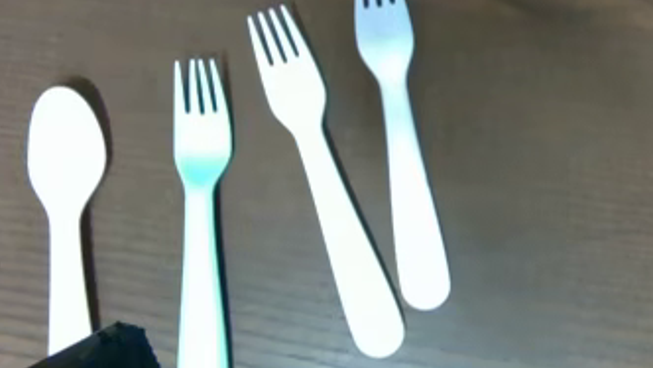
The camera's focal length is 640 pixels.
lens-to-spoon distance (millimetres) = 309
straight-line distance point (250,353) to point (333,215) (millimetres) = 70
